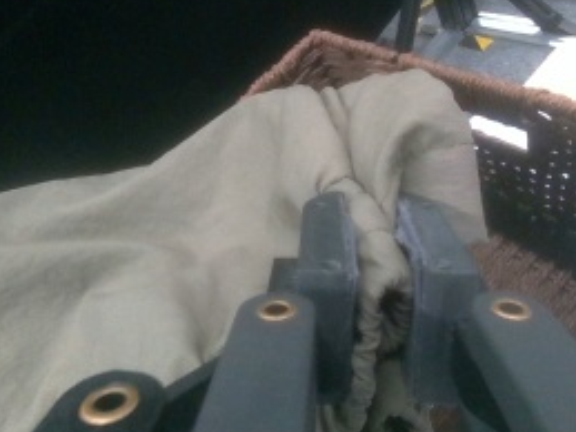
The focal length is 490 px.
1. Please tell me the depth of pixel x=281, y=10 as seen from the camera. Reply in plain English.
Somewhere near 112.8 centimetres.
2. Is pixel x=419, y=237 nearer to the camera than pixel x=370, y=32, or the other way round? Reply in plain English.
Pixel x=419, y=237 is closer to the camera.
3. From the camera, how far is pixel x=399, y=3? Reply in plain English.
133.3 centimetres.
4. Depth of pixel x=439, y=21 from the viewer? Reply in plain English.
143.7 centimetres from the camera.
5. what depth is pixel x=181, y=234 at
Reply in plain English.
16.4 centimetres or so.
